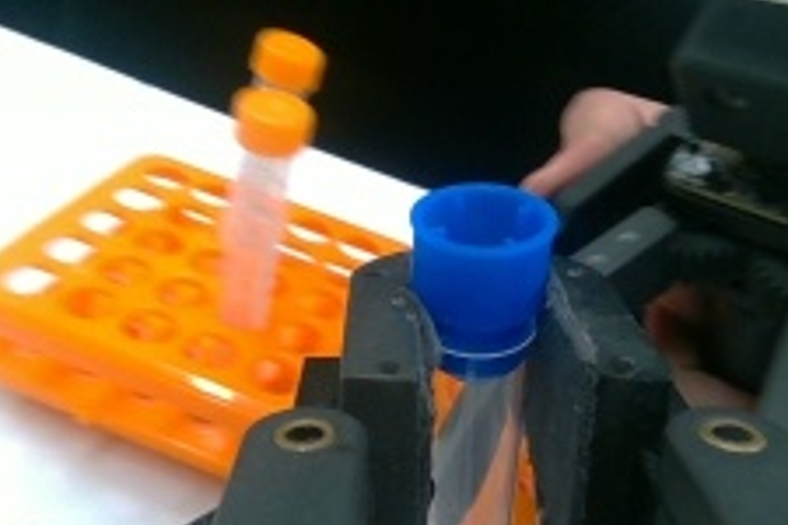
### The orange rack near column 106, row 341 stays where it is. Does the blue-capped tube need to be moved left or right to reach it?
Left.

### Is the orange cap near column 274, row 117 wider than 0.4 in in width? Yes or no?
Yes.

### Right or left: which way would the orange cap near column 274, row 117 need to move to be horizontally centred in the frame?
Right.

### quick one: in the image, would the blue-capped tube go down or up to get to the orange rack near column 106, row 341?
Down.

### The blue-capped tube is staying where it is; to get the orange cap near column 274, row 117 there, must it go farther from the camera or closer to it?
Closer.

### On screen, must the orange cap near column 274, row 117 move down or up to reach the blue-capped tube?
Down.

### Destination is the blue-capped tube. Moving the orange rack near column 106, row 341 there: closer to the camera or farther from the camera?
Closer.

